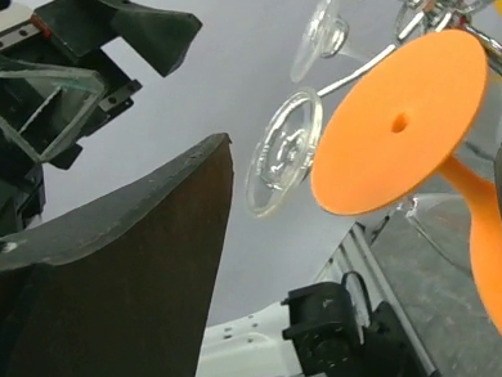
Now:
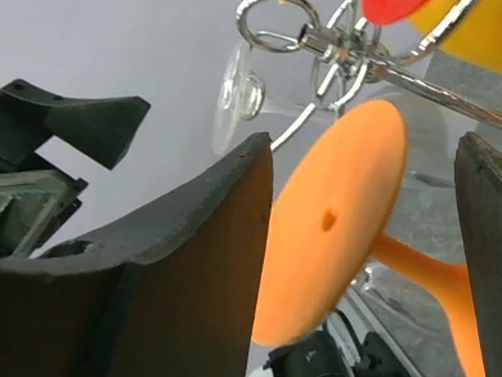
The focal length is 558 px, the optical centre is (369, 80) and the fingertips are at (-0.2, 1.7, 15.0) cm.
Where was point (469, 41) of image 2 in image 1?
out of view
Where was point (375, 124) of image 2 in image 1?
[458, 48]
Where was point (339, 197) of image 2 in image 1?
[414, 107]
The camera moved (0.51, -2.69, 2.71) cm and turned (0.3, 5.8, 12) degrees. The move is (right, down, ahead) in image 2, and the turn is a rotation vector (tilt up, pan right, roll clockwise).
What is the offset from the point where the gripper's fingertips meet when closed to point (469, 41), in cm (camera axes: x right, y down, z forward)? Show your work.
Match in image 1: out of view, so can't triangulate
Estimated depth ≈ 34.0 cm
Right of the camera = (x - centre x) * depth / focal length = (469 - 369) * 34.0 / 558 = 6.1 cm
Down from the camera = (y - centre y) * depth / focal length = (41 - 80) * 34.0 / 558 = -2.4 cm
From the fingertips = (right, down, depth) - fingertips = (6.1, -2.4, 34.0) - (-0.2, 1.7, 15.0) = (6.3, -4.1, 19.0) cm
Would the fingertips close on that exact spot? no
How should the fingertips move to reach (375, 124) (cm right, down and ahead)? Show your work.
Match in image 1: (458, 48)
Lens distortion: small
Corrected for the turn = (458, 48) rotated by (-0.3, -5.8, -12) degrees = (393, 39)
Shift in y = 39 - 124 = -85 px
Pixels from centre = 39 - 80 = -41 px
Depth = (focal length * move down - pixels from centre * move ahead) / shift = (558 * (-2.69) - (-41) * 2.71) / (-85) = (-1501.02 - (-111.11)) / (-85) = -1389.91 / (-85) = 16.4 cm
Right of the camera = (x - centre x) * depth / focal length = (375 - 369) * 16.4 / 558 = 0.2 cm
Down from the camera = (y - centre y) * depth / focal length = (124 - 80) * 16.4 / 558 = 1.3 cm
From the fingertips = (right, down, depth) - fingertips = (0.2, 1.3, 16.4) - (-0.2, 1.7, 15.0) = (0.4, -0.4, 1.4) cm
Would the fingertips close on that exact spot? maybe
